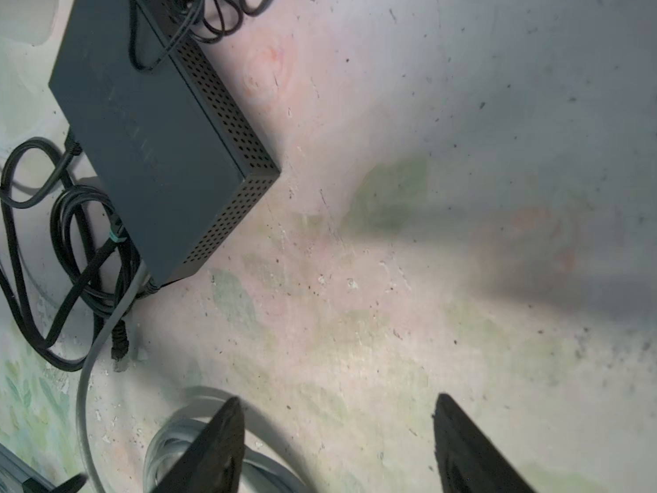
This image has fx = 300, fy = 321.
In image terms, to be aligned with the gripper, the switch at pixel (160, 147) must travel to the right.
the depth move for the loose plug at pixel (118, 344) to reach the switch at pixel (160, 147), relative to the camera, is closer
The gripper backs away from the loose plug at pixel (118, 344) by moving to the right.
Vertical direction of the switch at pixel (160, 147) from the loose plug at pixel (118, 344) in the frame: up
